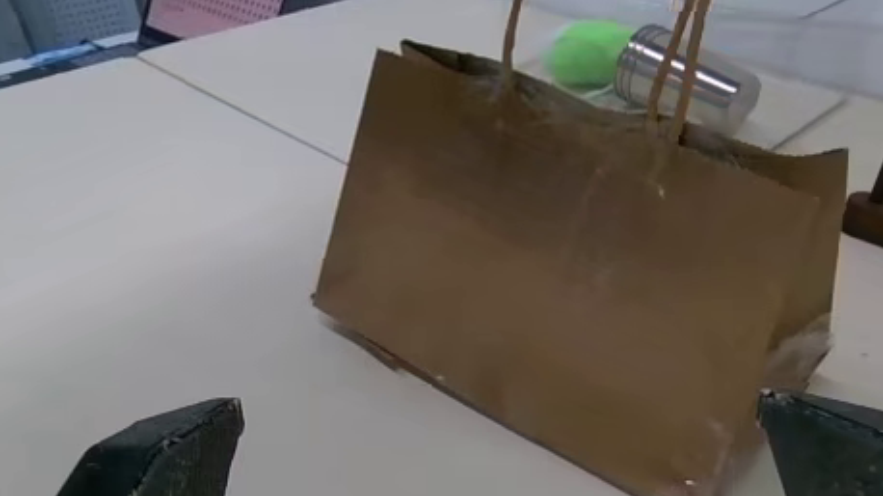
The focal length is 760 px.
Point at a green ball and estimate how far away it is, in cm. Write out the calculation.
Location: (583, 56)
Edge pixels: (557, 40), (616, 65)
Span in pixels = sqrt((616 - 557)**2 + (65 - 40)**2) = 64 px
True span ~ 5.3 cm
Depth = focal length * true span / span in pixels = 760 * 5.3 / 64 = 62.9 cm
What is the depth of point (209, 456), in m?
0.090
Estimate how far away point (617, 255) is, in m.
0.277
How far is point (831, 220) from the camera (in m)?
0.245
